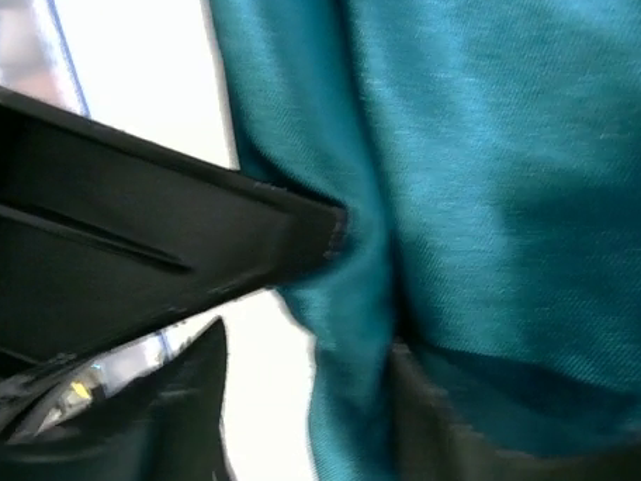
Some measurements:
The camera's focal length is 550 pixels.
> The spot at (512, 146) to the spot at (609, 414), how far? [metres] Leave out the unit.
0.051
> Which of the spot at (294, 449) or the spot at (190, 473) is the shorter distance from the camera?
spot at (190, 473)
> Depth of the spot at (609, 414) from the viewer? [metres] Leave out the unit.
0.098
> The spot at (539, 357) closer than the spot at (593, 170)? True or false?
false
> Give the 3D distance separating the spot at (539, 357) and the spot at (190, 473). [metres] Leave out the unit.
0.070
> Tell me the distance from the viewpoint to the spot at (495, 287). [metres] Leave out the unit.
0.110
